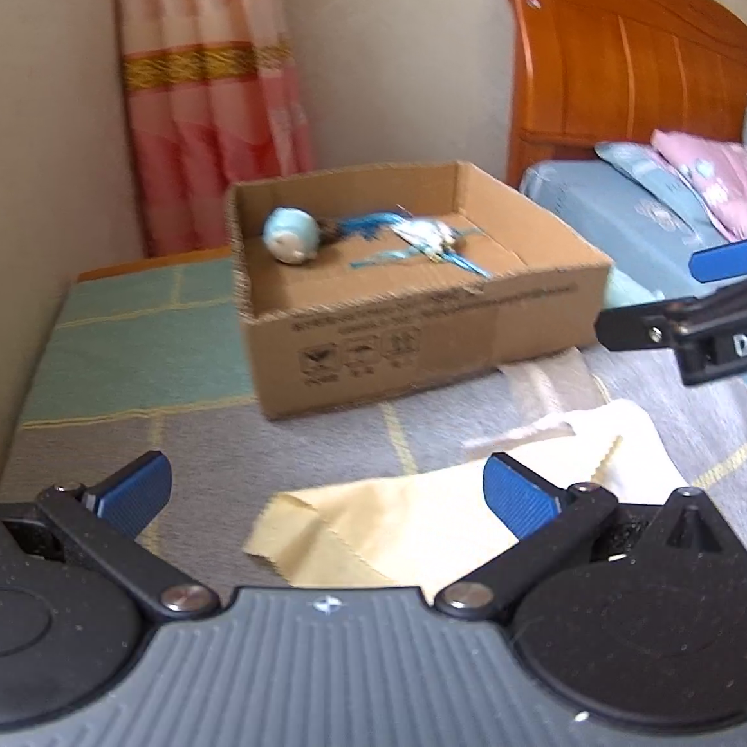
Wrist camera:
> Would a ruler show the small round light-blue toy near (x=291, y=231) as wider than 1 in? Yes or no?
Yes
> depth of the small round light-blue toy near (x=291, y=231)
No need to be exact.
About 39 cm
